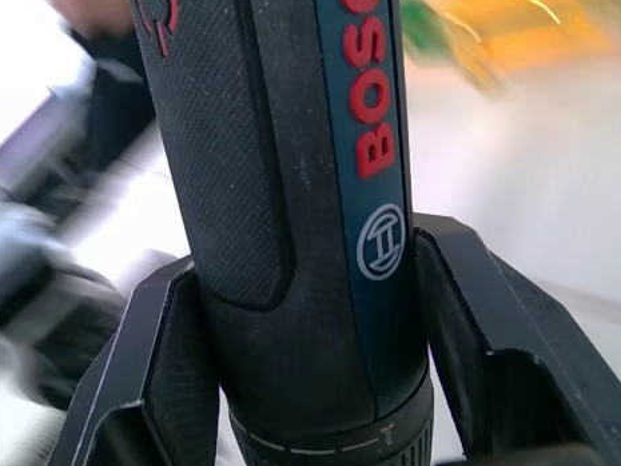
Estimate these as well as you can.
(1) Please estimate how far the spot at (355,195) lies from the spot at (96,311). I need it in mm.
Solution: About 191 millimetres, straight-line.
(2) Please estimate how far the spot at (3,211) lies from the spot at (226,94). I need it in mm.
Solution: About 187 millimetres, straight-line.
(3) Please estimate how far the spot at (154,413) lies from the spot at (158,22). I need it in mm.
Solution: About 48 millimetres, straight-line.
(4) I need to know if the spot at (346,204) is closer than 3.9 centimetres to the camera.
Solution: no
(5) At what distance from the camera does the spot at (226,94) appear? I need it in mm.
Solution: That's 62 millimetres.
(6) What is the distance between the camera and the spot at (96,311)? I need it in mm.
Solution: Maybe 224 millimetres.
